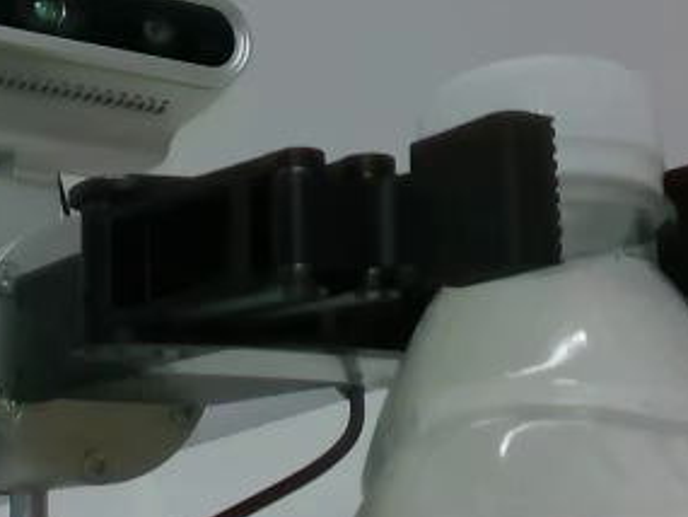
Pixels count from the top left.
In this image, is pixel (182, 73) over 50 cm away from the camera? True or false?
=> False
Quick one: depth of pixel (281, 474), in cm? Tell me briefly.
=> The camera is separated from pixel (281, 474) by 72.5 cm.
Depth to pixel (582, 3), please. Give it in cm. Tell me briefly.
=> The depth of pixel (582, 3) is 80.8 cm.
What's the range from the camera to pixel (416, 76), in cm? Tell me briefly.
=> The distance from the camera to pixel (416, 76) is 79.5 cm.
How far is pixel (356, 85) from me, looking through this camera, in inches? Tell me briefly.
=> Looking through the camera, pixel (356, 85) is about 31.0 in away.
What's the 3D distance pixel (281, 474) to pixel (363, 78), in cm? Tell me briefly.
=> Between pixel (281, 474) and pixel (363, 78), the distance is 21.8 cm.
